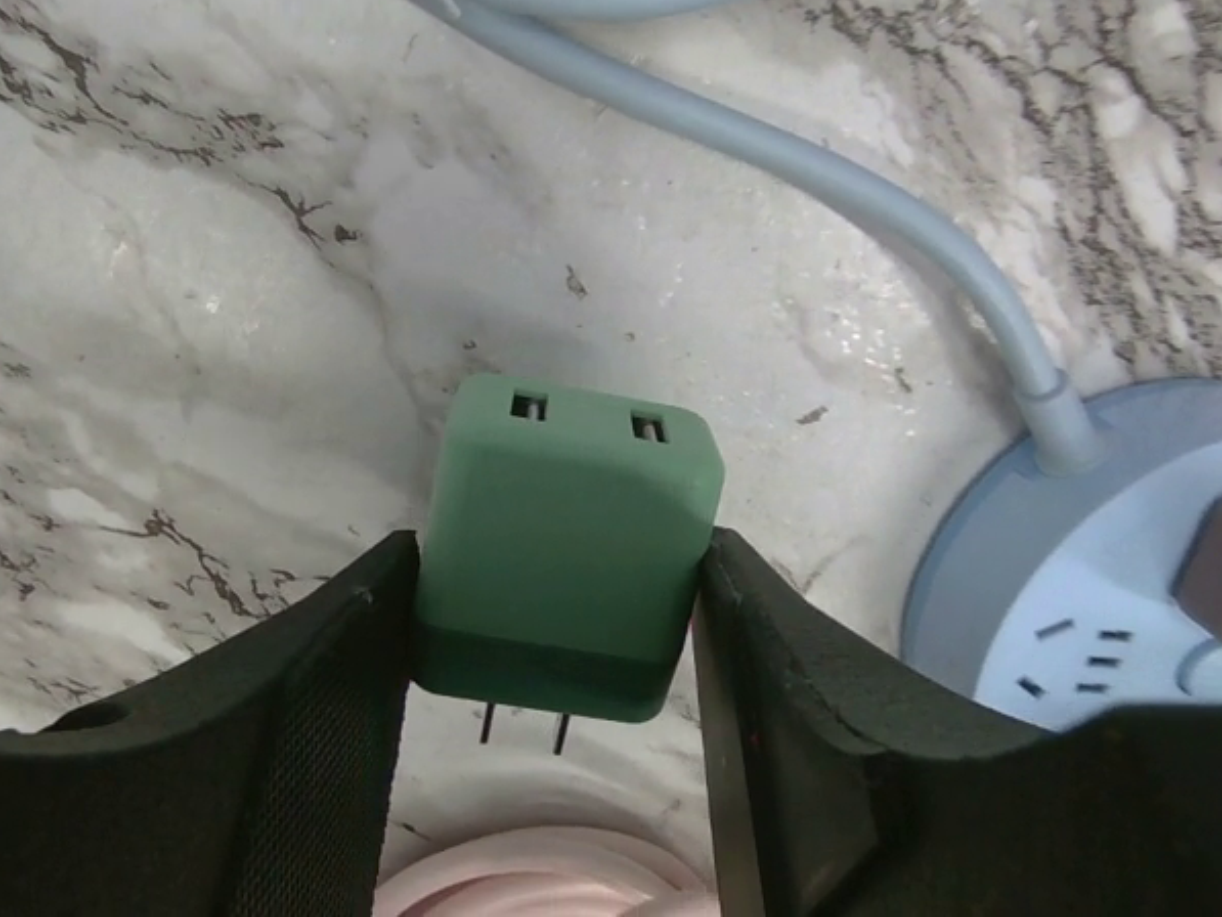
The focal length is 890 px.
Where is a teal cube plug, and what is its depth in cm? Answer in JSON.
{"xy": [582, 471], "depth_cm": 12.0}
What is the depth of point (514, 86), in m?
0.147
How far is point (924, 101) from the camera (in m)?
0.159
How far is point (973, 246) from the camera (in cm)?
16.1
